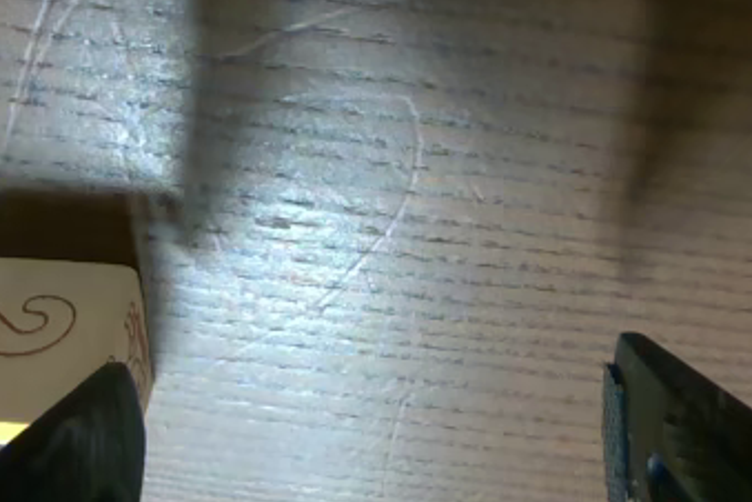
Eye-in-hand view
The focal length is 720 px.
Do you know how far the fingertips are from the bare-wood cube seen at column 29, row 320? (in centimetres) 4.7
